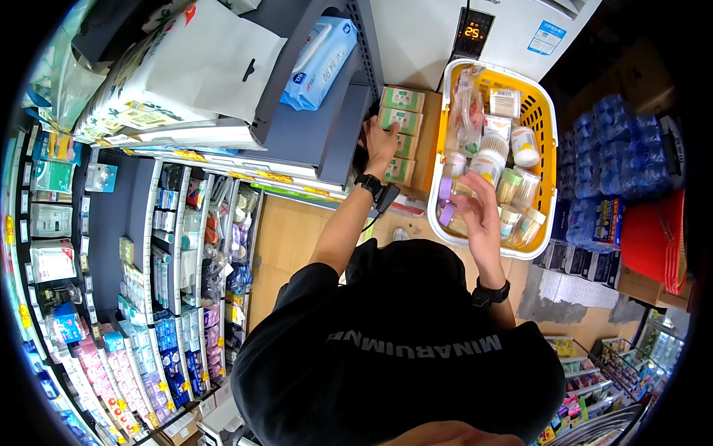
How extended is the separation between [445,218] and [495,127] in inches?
10.84

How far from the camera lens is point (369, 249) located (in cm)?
66.2

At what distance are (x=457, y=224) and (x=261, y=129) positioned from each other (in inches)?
15.10

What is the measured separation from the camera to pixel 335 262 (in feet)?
1.420

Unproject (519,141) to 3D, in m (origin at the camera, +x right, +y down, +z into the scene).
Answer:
(0.400, -0.192, 0.419)

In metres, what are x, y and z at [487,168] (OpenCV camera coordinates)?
(0.280, -0.112, 0.409)

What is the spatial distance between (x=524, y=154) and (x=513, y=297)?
1560mm

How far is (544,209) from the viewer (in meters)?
0.389

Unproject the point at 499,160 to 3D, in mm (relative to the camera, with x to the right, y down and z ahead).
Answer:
(326, -137, 418)

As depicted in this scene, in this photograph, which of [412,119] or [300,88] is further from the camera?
[412,119]

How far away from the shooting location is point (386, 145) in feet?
1.687

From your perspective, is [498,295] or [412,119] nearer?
[498,295]

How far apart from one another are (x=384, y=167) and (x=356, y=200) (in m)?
0.107

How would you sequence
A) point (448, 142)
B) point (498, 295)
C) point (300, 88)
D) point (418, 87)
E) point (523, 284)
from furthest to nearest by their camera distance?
point (523, 284), point (418, 87), point (448, 142), point (498, 295), point (300, 88)

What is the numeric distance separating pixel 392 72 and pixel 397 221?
114.8 cm

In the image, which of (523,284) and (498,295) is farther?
(523,284)

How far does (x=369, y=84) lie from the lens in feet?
1.678

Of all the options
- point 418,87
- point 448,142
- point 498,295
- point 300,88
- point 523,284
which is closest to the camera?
point 300,88

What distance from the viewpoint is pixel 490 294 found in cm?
33.3

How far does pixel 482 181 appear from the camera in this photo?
13.04 inches

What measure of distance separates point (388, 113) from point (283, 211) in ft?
4.521

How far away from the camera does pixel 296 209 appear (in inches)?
68.85

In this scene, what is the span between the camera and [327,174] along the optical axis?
49.7 cm
